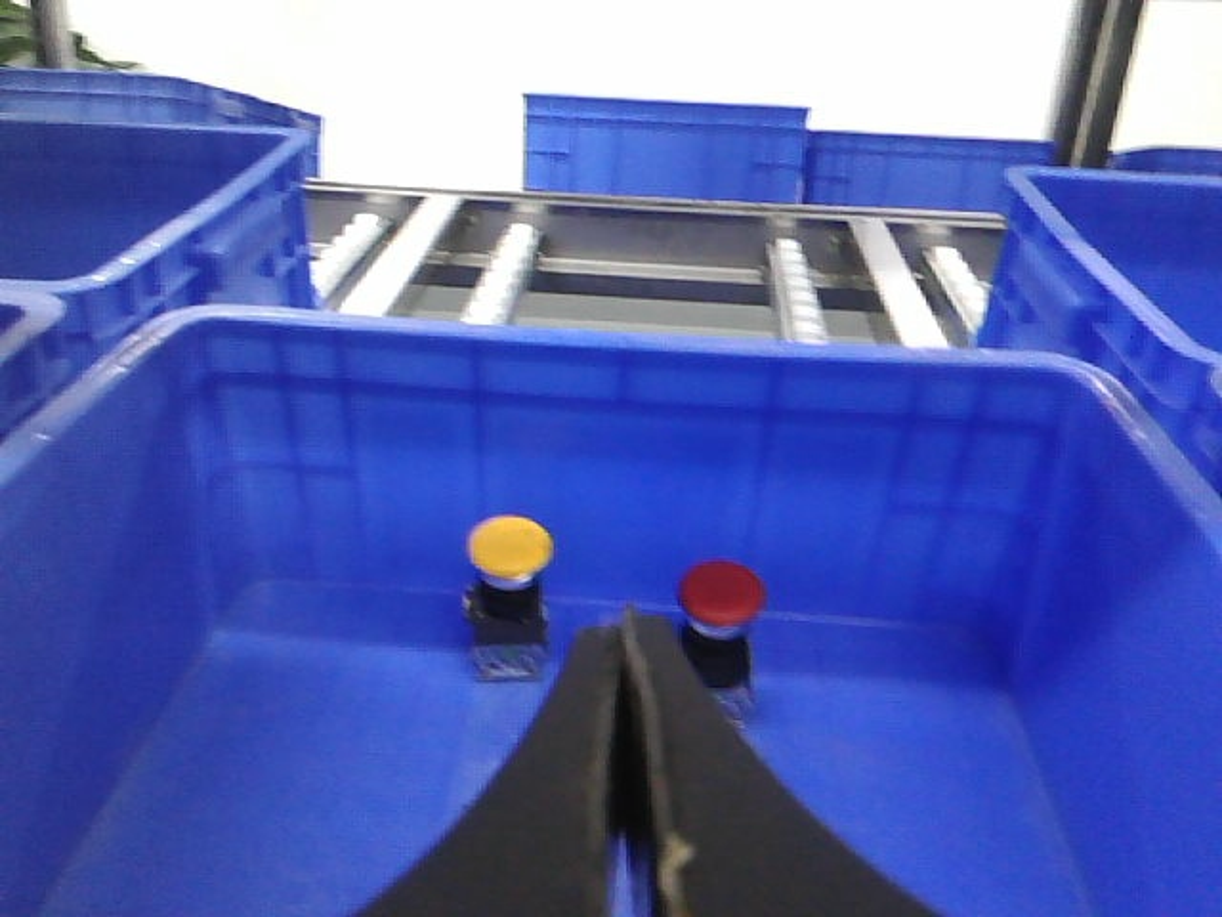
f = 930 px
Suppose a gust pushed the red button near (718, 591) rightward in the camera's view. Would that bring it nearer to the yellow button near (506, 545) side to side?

no

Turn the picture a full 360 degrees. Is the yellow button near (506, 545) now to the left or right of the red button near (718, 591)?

left

